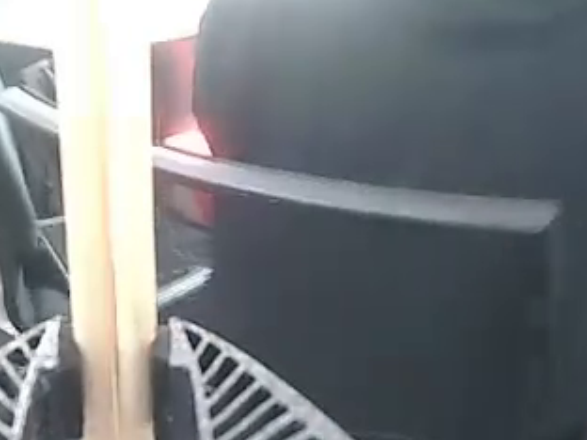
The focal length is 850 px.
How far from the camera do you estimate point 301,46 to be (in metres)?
0.615

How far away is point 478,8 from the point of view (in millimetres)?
555

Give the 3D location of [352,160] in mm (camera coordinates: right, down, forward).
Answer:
(42, -42, 615)

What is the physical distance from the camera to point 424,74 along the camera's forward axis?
0.579 meters

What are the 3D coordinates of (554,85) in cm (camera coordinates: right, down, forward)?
(16.0, -8.4, 55.7)

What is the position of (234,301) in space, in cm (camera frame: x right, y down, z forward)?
(-4.6, 6.3, 66.2)

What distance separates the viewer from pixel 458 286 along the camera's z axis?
57.1cm

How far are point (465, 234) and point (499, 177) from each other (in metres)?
0.052

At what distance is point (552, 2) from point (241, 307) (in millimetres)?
303

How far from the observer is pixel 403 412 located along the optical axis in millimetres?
628

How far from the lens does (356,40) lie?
1.951ft

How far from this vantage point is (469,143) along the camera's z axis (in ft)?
1.896

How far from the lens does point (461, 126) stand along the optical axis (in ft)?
1.890

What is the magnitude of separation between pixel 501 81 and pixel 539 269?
0.120m

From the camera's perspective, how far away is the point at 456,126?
1.896 ft

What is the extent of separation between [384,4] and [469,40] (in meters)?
0.061

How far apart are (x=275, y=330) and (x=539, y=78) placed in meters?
0.256

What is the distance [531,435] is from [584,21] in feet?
0.882
